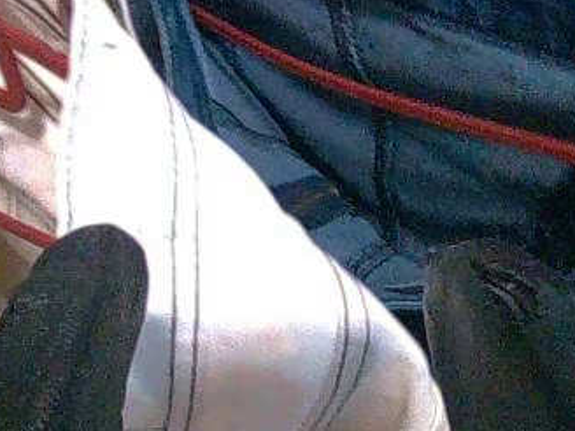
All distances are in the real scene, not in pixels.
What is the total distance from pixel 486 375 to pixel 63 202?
93 mm

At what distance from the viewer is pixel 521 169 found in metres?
0.283

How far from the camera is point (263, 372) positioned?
15.6 cm

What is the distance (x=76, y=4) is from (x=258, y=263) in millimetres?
77

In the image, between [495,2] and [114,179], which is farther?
[495,2]

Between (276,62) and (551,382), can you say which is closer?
(551,382)

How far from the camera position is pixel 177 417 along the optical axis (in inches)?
5.76

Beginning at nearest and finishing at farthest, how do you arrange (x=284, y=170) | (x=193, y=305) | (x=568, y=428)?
(x=568, y=428)
(x=193, y=305)
(x=284, y=170)

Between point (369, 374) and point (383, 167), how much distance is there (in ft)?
0.555

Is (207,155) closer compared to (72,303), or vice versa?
(72,303)

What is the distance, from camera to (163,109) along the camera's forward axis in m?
0.169

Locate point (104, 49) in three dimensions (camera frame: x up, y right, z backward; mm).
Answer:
(40, -44, -167)

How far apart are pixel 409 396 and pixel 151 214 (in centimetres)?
7.9

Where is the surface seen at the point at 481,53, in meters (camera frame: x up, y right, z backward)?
(0.059, 0.070, -0.267)

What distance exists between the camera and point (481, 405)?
8.7cm

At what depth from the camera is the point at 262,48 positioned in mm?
338

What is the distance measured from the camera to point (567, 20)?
24.4 centimetres

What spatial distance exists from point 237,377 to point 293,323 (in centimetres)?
1.7

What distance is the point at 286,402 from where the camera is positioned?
6.30 inches

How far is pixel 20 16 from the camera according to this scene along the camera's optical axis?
0.195 metres

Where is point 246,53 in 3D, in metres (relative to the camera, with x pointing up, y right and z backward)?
(0.079, -0.021, -0.348)

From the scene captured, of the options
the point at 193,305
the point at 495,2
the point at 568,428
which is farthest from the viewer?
the point at 495,2

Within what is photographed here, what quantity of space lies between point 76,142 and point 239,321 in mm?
53
